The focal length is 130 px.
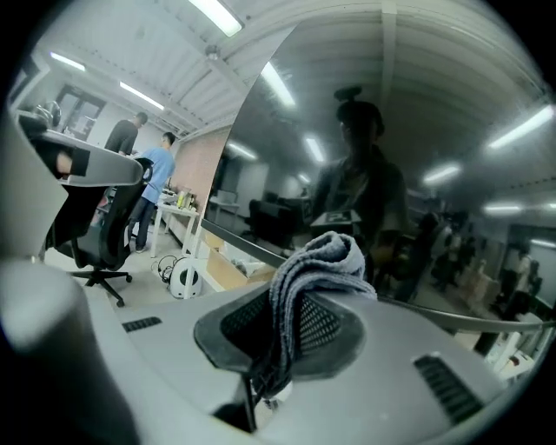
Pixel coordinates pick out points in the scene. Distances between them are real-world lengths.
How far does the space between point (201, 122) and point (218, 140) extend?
59.29 inches

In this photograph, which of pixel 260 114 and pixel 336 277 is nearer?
pixel 336 277

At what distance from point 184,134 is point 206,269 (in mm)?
4842

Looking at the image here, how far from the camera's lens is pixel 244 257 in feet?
1.950

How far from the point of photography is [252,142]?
0.164m

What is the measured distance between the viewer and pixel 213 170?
2.047m

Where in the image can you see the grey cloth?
(316, 261)

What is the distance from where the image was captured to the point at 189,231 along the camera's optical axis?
1.782 meters

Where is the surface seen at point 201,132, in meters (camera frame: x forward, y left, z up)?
(2.696, 2.093, 2.217)

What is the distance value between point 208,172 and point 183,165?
160.8 cm

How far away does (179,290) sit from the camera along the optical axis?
960mm

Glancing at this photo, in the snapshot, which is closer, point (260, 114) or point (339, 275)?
point (339, 275)

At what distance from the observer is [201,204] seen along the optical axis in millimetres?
2030

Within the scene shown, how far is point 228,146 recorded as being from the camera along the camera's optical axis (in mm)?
182

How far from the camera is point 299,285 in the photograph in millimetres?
81

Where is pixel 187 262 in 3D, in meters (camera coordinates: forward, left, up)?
(1.056, 0.909, -0.422)

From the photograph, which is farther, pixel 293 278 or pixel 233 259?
pixel 233 259

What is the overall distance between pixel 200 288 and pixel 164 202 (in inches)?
50.39
